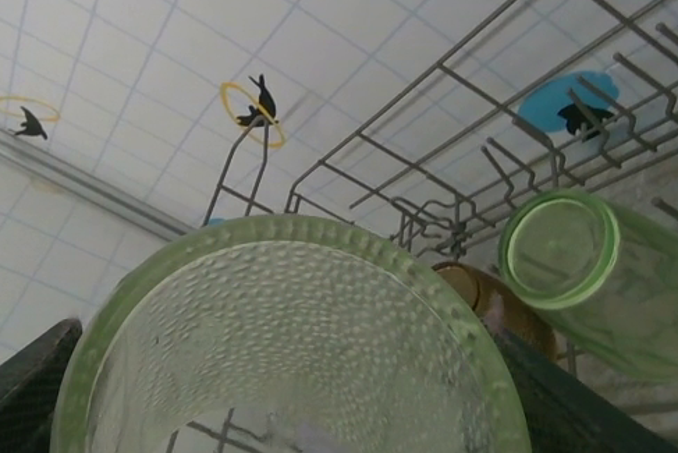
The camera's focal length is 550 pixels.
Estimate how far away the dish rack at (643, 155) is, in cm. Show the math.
Physical size ≈ 19.3 cm
Edges: (487, 17), (658, 218)
Apparent size = √((658 − 487)² + (218 − 17)²) = 264 px
Distance from the camera = focal length × physical size / apparent size = 550 × 19.3 / 264 = 40.2 cm
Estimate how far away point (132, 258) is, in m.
0.85
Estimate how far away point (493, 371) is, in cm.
7.8
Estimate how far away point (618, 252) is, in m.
0.25
